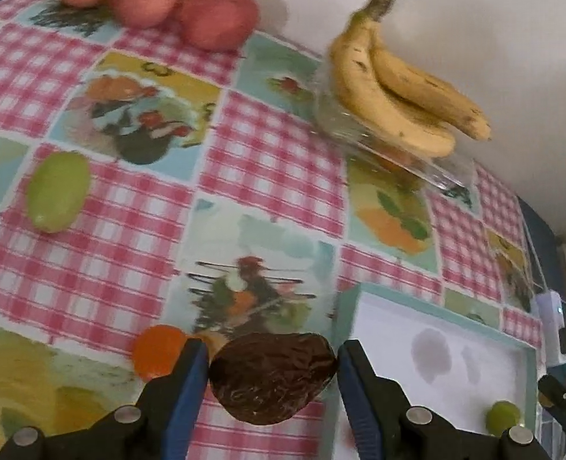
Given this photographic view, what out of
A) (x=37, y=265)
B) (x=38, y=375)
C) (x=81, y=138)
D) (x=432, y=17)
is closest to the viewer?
(x=38, y=375)

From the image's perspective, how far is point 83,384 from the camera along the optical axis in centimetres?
16.1

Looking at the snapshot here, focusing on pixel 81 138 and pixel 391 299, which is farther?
pixel 391 299

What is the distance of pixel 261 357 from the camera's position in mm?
105

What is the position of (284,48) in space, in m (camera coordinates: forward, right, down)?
(0.378, 0.004, -0.214)

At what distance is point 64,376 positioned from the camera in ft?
0.518

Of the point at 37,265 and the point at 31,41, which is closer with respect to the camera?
the point at 37,265

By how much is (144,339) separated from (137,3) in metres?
0.292

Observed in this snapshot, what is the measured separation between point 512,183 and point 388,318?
428 millimetres

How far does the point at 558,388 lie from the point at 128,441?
0.310 m

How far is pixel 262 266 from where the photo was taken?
0.245 meters

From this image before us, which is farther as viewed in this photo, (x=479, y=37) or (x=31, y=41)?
(x=479, y=37)

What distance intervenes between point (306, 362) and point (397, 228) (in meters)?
0.240

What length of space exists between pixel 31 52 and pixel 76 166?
16.1cm

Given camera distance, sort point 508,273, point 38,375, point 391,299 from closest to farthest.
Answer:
point 38,375, point 391,299, point 508,273

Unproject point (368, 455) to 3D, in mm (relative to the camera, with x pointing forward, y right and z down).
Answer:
(71, 21, 54)

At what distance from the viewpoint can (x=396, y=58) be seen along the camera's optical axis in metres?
0.294

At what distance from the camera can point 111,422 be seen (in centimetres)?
6.4

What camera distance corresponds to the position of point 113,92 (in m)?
0.244

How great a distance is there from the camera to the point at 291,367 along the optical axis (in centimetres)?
10.5

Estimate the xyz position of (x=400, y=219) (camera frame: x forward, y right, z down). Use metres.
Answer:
(0.331, 0.113, -0.011)

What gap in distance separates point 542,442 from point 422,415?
489mm

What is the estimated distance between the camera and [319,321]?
249 mm
